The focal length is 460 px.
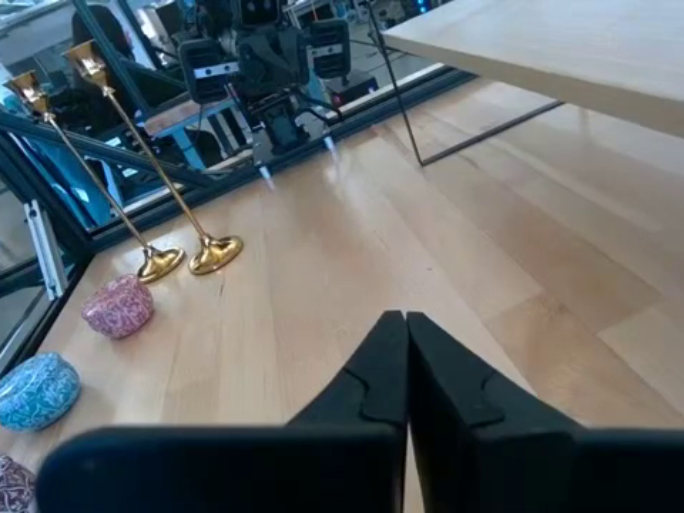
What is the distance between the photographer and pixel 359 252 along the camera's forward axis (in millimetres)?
425

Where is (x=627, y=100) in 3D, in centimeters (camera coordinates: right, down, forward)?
(9.7, -5.3, 15.1)

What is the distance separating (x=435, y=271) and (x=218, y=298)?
0.221 m

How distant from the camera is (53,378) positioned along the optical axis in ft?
1.292

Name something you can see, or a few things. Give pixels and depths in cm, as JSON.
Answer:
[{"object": "gold sticks", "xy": [214, 255], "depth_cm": 52.6}]

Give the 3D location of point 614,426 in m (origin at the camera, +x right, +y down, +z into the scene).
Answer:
(0.128, 0.080, 0.210)

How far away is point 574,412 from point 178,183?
63.1cm

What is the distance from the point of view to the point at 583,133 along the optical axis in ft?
1.445

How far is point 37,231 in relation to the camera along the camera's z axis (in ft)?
2.193

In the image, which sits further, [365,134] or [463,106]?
[365,134]

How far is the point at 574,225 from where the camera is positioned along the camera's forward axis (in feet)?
1.104

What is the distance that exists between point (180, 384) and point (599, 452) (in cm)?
37.8

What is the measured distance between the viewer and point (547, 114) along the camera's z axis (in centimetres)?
50.7

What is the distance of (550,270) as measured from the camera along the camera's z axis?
31.0 cm

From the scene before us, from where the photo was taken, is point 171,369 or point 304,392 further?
point 171,369

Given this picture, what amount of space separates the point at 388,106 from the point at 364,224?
1.065ft

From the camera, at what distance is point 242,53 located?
0.488 meters

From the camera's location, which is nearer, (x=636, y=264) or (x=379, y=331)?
(x=379, y=331)
